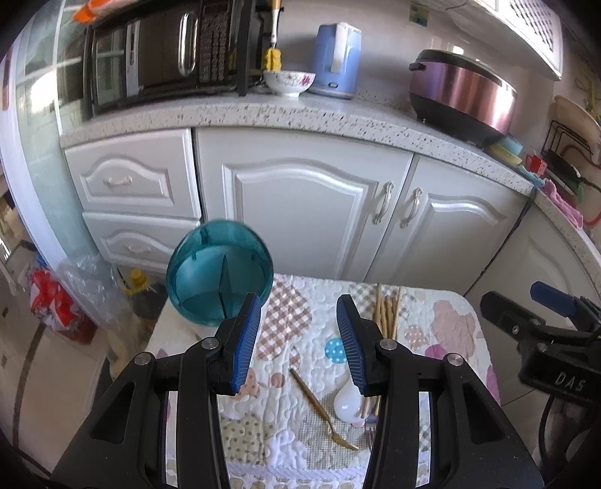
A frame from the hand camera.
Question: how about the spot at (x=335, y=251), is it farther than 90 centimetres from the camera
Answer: Nope

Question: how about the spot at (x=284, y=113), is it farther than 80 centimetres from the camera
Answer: Nope

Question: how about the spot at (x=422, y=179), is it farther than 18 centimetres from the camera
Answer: Yep

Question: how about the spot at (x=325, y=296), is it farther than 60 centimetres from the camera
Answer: Nope

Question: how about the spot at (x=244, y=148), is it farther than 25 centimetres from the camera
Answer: Yep

